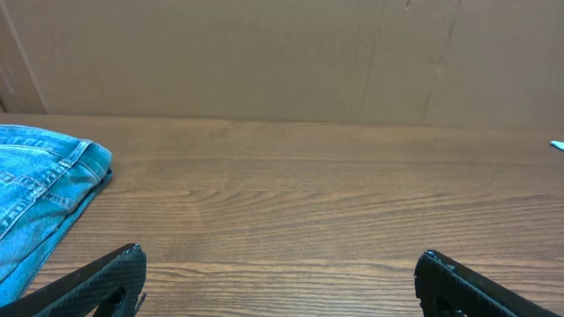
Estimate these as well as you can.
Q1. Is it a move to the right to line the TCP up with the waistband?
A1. no

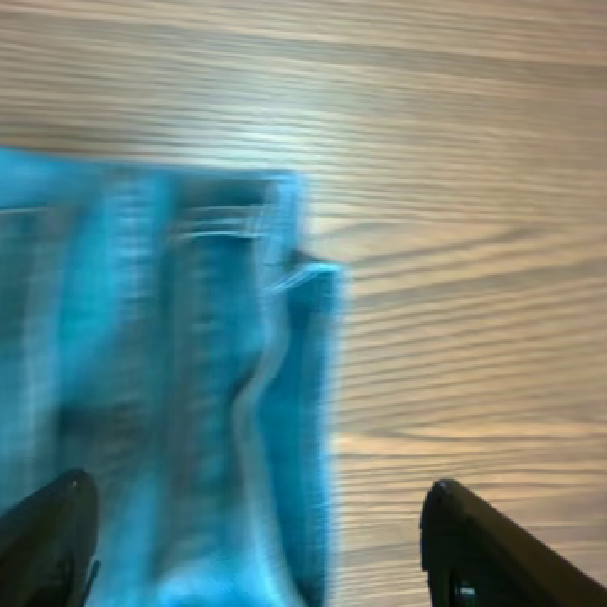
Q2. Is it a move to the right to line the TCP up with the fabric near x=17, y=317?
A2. no

